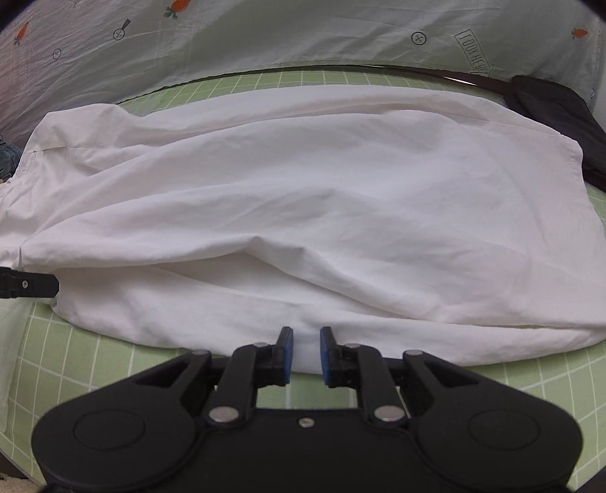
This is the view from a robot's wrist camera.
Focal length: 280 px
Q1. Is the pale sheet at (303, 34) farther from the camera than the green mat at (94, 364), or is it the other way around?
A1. The pale sheet.

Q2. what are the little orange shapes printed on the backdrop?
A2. They look like small carrots with green tops.

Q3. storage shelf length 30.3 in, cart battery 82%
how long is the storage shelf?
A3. 30.3 in

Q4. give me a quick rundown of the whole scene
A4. A large, wrinkled white cloth is spread over a green surface with pale grid lines. Behind it hangs a greyish sheet printed with small orange carrots and other little motifs. A black two-finger gripper is at the bottom, with another dark gripper tip at the left edge and a dark fabric item at the right.

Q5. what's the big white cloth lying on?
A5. a green surface with a grid of pale lines

